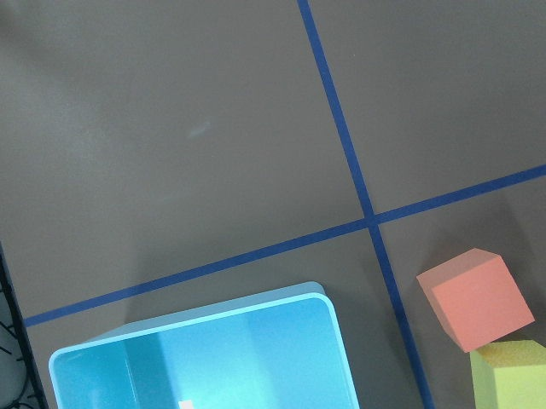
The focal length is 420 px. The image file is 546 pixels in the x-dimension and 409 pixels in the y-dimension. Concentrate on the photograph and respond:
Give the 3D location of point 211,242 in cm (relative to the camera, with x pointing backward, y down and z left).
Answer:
(-42.7, 3.9, 10.1)

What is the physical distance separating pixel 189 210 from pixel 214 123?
92 mm

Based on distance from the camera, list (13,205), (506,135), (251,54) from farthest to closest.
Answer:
(13,205)
(251,54)
(506,135)

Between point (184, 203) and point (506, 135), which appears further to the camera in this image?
point (184, 203)

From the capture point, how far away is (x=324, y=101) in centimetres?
41.4

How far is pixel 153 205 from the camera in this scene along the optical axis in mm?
434

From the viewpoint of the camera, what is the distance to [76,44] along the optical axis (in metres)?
0.446

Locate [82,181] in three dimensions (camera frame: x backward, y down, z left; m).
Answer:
(-0.443, -0.025, 0.243)

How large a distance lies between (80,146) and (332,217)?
0.279 metres

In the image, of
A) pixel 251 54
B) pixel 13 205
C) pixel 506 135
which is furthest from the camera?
pixel 13 205

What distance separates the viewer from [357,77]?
0.409 meters

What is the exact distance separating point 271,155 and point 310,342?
0.190 m

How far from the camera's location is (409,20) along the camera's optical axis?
403 millimetres

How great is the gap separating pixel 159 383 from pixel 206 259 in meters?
0.139

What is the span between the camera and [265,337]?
1.372 ft

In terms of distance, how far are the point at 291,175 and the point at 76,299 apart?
26.6 centimetres

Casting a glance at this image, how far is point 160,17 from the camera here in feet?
1.426

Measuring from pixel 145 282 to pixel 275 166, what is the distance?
18.2cm

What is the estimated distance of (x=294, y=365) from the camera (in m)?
0.414

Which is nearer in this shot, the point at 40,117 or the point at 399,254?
the point at 399,254

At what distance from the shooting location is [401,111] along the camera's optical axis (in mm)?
404

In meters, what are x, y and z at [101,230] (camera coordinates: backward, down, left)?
(-0.440, 0.028, 0.221)

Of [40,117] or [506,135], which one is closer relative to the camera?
[506,135]
